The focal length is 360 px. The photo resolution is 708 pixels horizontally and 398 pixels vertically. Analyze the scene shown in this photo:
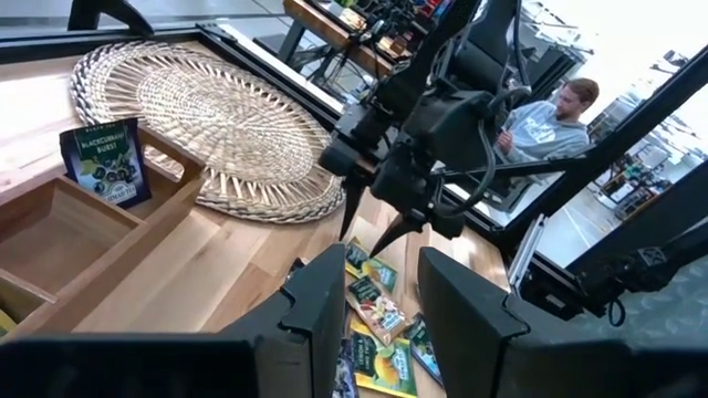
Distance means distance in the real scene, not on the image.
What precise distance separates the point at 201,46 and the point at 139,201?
44.3 centimetres

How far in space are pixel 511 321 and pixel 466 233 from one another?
66.9 cm

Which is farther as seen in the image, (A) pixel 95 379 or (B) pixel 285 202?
(B) pixel 285 202

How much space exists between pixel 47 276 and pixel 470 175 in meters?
0.624

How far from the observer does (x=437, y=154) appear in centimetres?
33.8

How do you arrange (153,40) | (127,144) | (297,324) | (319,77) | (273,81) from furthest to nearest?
1. (319,77)
2. (273,81)
3. (153,40)
4. (127,144)
5. (297,324)

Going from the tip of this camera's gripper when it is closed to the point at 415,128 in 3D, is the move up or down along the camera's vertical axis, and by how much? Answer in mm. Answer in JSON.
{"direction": "up", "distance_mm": 98}

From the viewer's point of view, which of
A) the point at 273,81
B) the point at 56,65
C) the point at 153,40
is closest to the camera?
the point at 56,65

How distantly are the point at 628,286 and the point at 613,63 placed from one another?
4479 mm

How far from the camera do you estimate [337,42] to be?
1601 mm

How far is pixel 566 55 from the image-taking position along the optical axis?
13.572ft

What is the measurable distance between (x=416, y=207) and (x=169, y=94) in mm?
360

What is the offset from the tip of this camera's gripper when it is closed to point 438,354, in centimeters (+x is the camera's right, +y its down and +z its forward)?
(1.0, 1.9, -2.1)

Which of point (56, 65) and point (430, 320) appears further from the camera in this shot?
point (56, 65)

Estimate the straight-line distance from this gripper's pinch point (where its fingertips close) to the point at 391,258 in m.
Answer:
0.396

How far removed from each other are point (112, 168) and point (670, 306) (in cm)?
245.0

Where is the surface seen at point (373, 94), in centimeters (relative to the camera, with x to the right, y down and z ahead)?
(3.1, -19.7, 65.3)

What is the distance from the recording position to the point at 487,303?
0.069m

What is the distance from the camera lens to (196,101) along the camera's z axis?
1.651ft

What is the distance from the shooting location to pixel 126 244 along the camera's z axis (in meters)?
0.248

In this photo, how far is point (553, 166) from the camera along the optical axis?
0.643m

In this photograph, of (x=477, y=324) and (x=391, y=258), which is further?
(x=391, y=258)

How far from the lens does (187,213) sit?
1.152 ft

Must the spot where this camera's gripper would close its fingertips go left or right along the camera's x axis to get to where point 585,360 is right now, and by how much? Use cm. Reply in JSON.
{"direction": "right", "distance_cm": 1.7}

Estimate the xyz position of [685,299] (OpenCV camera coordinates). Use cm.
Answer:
(165.0, 48.3, 178.0)

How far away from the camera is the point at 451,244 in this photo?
2.087 ft

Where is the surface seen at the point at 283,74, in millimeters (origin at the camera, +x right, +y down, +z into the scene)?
(-149, -264, 735)
